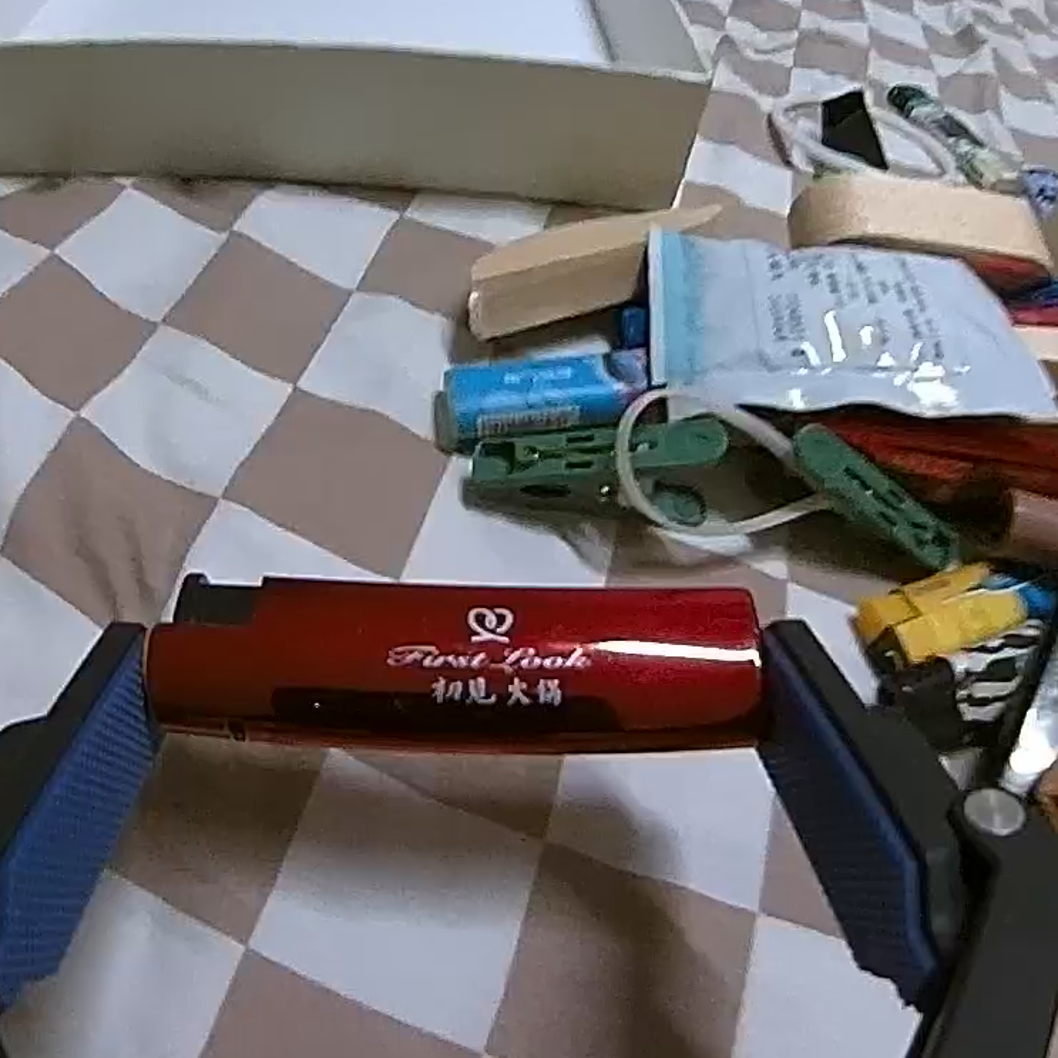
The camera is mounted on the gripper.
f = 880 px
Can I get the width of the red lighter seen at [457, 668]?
2 centimeters

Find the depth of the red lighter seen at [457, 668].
10 centimeters

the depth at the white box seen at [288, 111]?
24 centimeters

